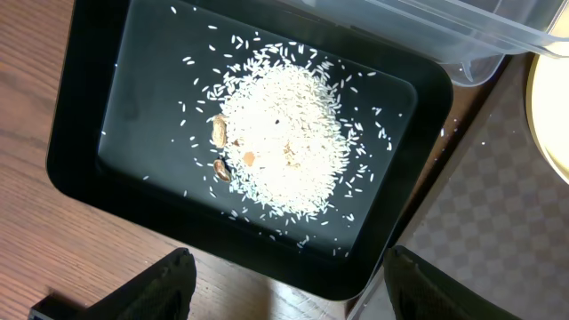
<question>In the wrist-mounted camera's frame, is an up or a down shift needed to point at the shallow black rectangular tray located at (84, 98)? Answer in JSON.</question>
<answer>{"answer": "up"}</answer>
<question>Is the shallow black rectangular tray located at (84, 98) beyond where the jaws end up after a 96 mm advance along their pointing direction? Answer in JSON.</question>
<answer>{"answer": true}</answer>
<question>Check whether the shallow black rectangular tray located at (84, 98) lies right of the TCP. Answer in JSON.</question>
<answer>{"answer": false}</answer>
